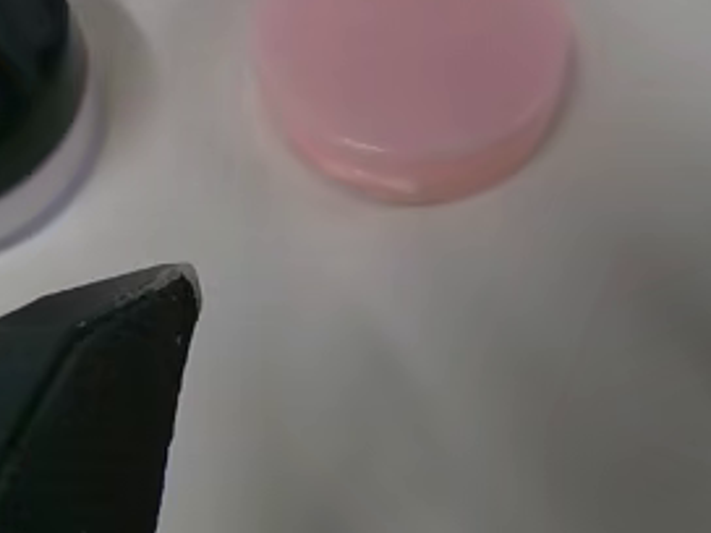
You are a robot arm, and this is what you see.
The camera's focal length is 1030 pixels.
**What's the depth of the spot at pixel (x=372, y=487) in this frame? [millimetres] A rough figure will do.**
146 mm

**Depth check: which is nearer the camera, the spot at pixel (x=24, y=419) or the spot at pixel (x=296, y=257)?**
The spot at pixel (x=24, y=419)

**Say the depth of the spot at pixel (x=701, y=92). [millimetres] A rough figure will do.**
177 mm

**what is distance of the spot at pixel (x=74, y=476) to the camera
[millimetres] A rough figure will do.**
72 mm

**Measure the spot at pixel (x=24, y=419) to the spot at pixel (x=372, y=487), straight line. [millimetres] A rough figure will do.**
85 mm

